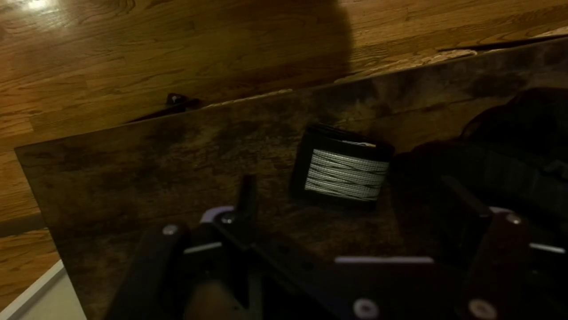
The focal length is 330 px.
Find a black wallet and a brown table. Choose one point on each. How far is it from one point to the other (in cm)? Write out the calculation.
Black wallet: pixel (343, 170), depth ≈ 40.4 cm
Brown table: pixel (133, 178), depth ≈ 43.0 cm
Difference across the image ≈ 27.3 cm
Depth difference = 43.0 - 40.4 = 2.6 cm
Total distance = sqrt(difference across the image^2 + depth difference^2) = sqrt(27.3^2 + 2.6^2) = 27.4 cm
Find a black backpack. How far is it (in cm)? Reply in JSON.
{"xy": [528, 129], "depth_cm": 33.8}
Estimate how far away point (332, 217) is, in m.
0.446
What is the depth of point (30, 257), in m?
1.400
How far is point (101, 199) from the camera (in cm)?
44.0
